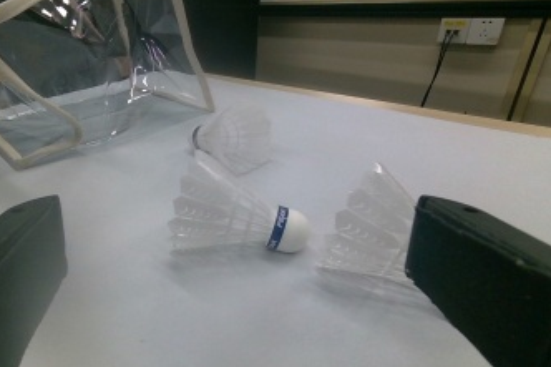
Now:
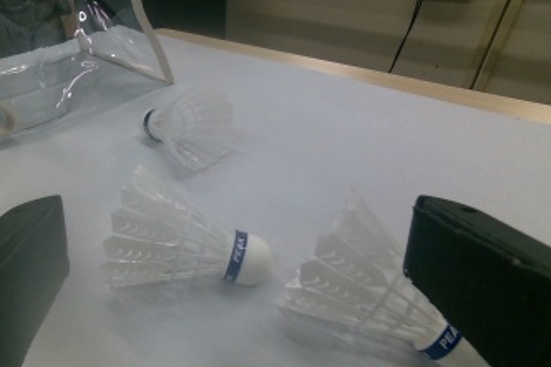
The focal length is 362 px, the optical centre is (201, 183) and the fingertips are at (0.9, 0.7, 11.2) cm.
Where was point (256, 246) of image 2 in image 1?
[296, 219]
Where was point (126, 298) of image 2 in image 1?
[185, 261]
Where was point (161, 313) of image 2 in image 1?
[215, 272]
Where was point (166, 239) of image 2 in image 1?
[218, 219]
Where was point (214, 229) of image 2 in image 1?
[259, 209]
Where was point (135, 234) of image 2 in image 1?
[192, 216]
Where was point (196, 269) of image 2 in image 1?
[244, 239]
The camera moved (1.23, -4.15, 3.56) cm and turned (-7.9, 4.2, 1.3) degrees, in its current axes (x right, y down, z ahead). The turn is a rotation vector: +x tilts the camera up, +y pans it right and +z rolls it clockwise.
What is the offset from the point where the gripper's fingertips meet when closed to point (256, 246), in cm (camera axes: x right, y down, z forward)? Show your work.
Match in image 1: (296, 219)
Lens distortion: small
Corrected for the turn = (296, 219) rotated by (7.9, -4.2, -1.3) degrees = (268, 167)
Parallax in y = 167 - 246 = -79 px
Pixels from centre = 167 - 183 = -16 px
Depth = (focal length * move down - pixels from centre * move ahead) / parallax = (362 * (-4.15) - (-16) * 3.56) / (-79) = (-1502.3 - (-56.96)) / (-79) = -1445.34 / (-79) = 18.3 cm
Right of the camera = (x - centre x) * depth / focal length = (256 - 201) * 18.3 / 362 = 2.8 cm
Down from the camera = (y - centre y) * depth / focal length = (246 - 183) * 18.3 / 362 = 3.2 cm
From the fingertips = (right, down, depth) - fingertips = (2.8, 3.2, 18.3) - (0.9, 0.7, 11.2) = (1.9, 2.5, 7.1) cm
Is that point where the fingertips would close? no
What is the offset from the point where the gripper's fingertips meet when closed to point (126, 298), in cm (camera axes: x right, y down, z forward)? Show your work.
Match in image 1: (185, 261)
Lens distortion: small
Corrected for the turn = (185, 261) rotated by (7.9, -4.2, -1.3) degrees = (160, 211)
Parallax in y = 211 - 298 = -87 px
Pixels from centre = 211 - 183 = 28 px
Depth = (focal length * move down - pixels from centre * move ahead) / parallax = (362 * (-4.15) - 28 * 3.56) / (-87) = (-1502.3 - 99.68) / (-87) = -1601.98 / (-87) = 18.4 cm
Right of the camera = (x - centre x) * depth / focal length = (126 - 201) * 18.4 / 362 = -3.8 cm
Down from the camera = (y - centre y) * depth / focal length = (298 - 183) * 18.4 / 362 = 5.8 cm
From the fingertips = (right, down, depth) - fingertips = (-3.8, 5.8, 18.4) - (0.9, 0.7, 11.2) = (-4.7, 5.1, 7.2) cm
Is that point where the fingertips would close? no
